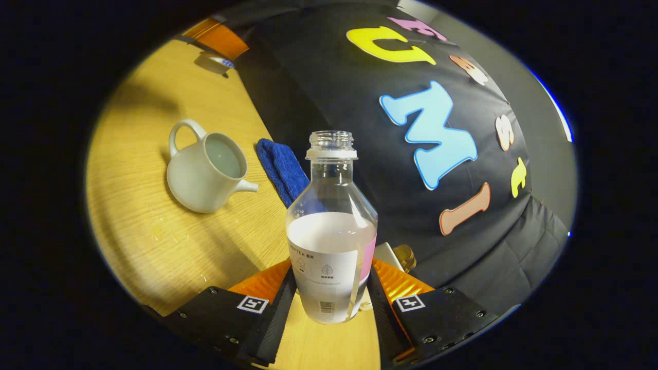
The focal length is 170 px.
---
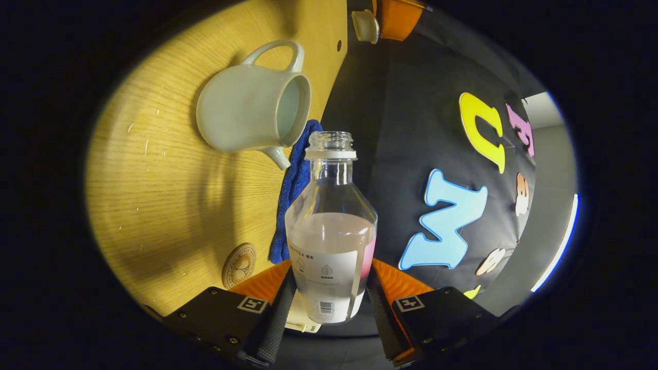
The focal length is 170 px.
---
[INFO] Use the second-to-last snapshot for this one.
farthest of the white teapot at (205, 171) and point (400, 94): point (400, 94)
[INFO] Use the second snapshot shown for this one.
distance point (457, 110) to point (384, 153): 38 cm
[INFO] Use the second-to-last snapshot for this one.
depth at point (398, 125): 42 cm
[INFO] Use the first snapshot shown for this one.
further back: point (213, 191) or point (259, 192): point (259, 192)
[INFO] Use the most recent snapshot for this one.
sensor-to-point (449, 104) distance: 40 cm
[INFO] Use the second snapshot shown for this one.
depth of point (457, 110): 39 cm
